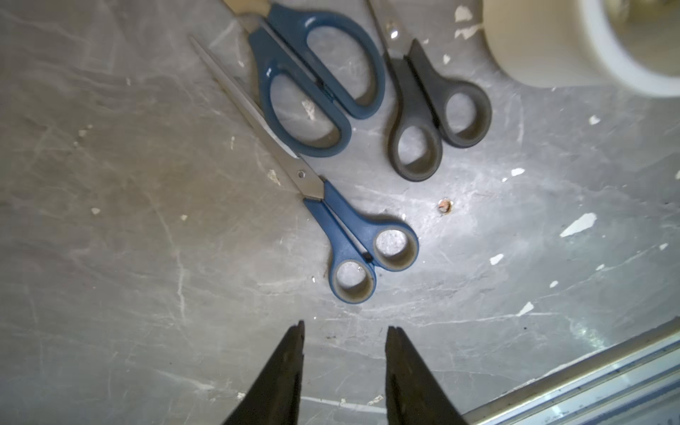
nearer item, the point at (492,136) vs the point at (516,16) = point at (516,16)
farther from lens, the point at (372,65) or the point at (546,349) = point at (546,349)
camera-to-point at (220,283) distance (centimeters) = 15.9
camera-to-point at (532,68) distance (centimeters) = 11.3
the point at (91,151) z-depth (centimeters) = 13.1
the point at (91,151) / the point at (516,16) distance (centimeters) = 22.2
